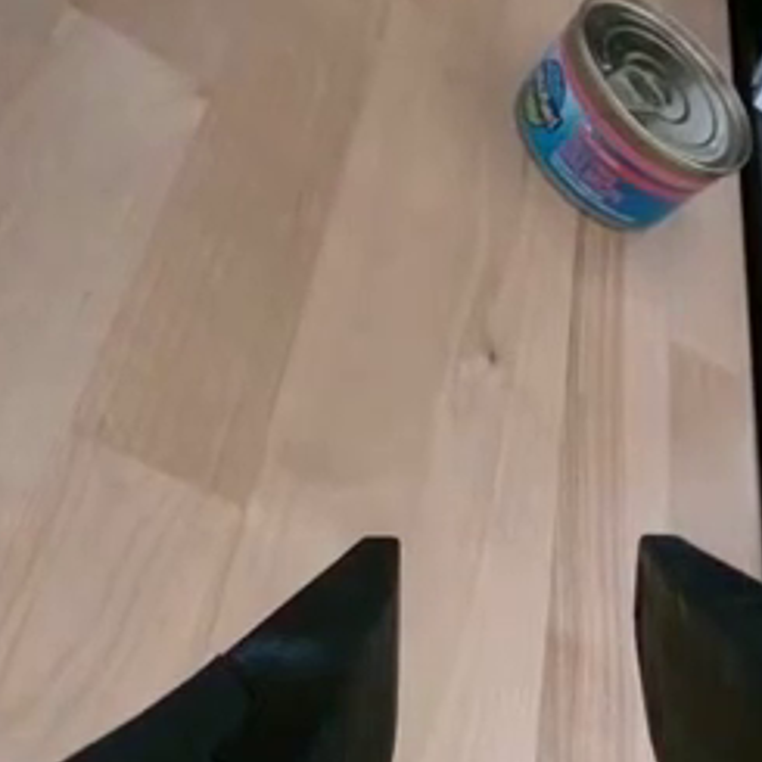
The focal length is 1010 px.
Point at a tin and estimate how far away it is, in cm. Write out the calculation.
Position in the image: (629, 110)
Opposite edges: (554, 42), (699, 187)
Size in pixels = √((699 - 554)² + (187 - 42)²) = 205 px
Real size ≈ 7.5 cm
Distance from the camera = focal length × real size / size in pixels = 1010 × 7.5 / 205 = 37.0 cm
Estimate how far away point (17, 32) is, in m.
0.275
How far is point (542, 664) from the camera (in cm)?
27.6
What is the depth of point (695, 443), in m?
0.357
